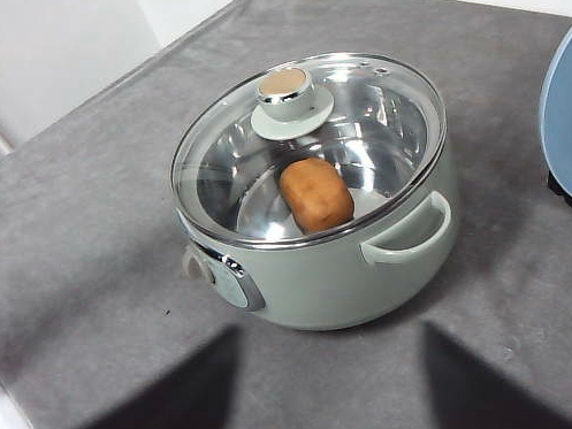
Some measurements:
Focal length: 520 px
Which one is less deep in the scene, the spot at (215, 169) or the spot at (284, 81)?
The spot at (284, 81)
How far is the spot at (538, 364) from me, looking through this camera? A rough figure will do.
39 centimetres
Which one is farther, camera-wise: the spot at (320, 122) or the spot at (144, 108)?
The spot at (144, 108)
